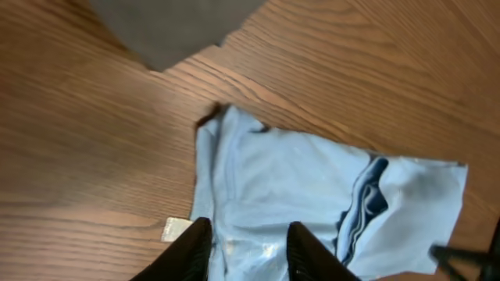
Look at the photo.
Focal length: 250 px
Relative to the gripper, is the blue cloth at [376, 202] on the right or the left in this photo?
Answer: right
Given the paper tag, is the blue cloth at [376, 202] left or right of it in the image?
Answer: right
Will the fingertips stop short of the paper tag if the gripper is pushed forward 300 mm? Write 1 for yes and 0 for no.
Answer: 0
